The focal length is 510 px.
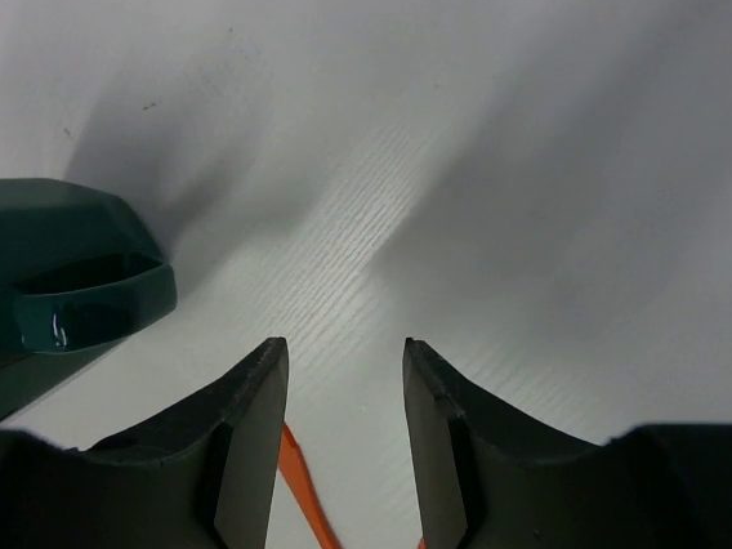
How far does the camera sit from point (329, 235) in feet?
0.65

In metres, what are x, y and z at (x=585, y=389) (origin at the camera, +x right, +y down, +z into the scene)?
(0.082, 0.043, 0.192)

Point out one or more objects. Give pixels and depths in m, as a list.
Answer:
- mug [26,281]: 0.139 m

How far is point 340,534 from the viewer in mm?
233

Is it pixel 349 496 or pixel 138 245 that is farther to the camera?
pixel 349 496

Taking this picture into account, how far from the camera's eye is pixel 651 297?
0.18 meters

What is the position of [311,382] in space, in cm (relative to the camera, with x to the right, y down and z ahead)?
(-2.4, 4.6, 21.7)

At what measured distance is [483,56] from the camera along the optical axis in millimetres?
173

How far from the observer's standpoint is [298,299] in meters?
0.21

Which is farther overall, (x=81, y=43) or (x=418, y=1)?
(x=81, y=43)

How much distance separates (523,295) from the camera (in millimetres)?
189

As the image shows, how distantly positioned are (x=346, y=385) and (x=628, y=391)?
0.11 meters

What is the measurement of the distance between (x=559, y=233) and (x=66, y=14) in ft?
0.70

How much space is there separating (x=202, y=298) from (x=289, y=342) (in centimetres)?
4.3

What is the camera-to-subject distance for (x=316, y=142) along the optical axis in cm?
19.2

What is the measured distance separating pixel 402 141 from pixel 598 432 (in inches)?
5.18

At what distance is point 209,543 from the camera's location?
0.220ft

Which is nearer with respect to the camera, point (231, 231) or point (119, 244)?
point (119, 244)
